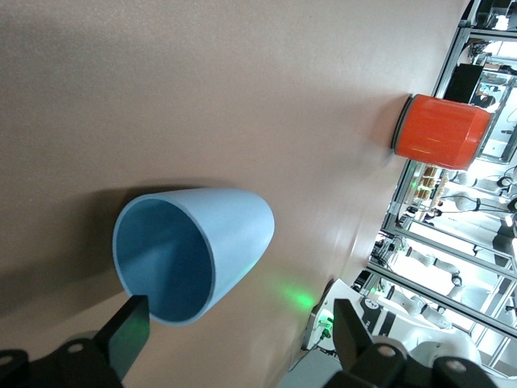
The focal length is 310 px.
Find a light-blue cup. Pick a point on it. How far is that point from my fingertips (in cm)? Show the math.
Where the fingertips would meet: at (241, 315), depth ≈ 16.4 cm
Light-blue cup: at (186, 244), depth ≈ 23.8 cm
Forward = object depth − fingertip depth = 23.8 − 16.4 = 7.4 cm
Right of the fingertips ≈ -4.6 cm
Down from the fingertips ≈ -2.7 cm
Total distance = √(forward² + right² + down²) = √(7.4² + (-4.6)² + (-2.7)²) = 9.1 cm
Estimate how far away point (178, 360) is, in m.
0.32
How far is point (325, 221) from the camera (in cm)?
60.9
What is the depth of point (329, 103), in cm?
41.4
